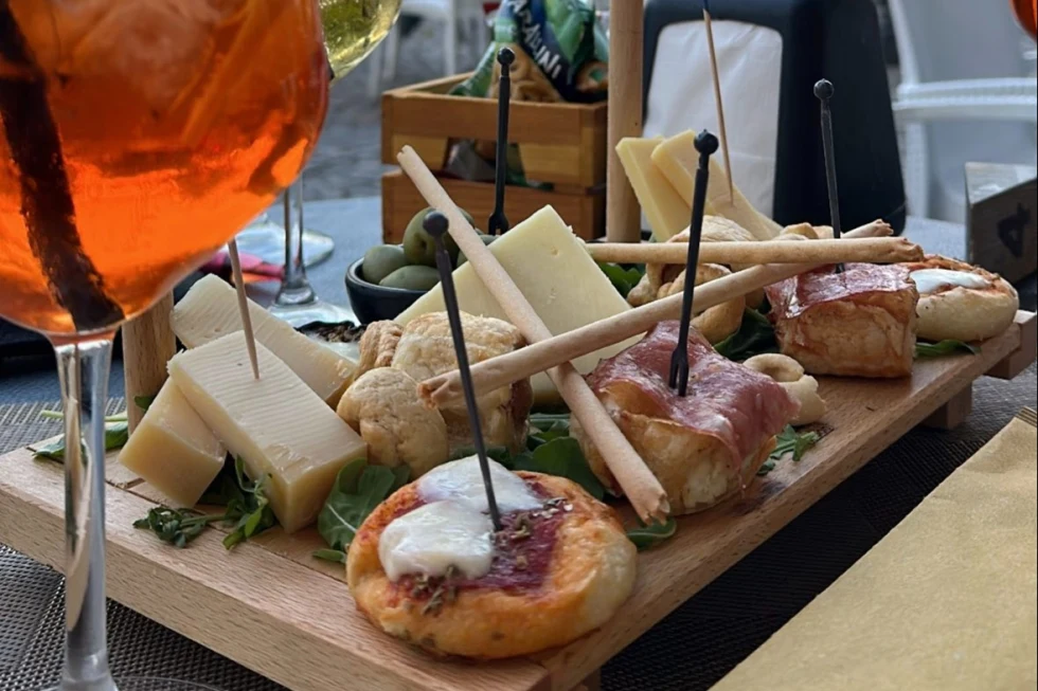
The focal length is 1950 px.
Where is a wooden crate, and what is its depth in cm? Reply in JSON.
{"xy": [476, 119], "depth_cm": 108.5}
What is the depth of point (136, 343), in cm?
57.2
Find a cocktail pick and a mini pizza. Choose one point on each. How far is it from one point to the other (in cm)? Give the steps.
Cocktail pick: at (460, 351), depth ≈ 46.0 cm
Mini pizza: at (486, 568), depth ≈ 45.5 cm
Gap in the image plane ≈ 5.1 cm
Depth gap = 46.0 - 45.5 = 0.5 cm
Distance = √(gap in the image plane² + depth gap²) = √(5.1² + 0.5²) = 5.1 cm
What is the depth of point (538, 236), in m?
0.628
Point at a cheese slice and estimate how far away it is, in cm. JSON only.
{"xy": [540, 285], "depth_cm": 62.1}
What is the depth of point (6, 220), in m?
0.382
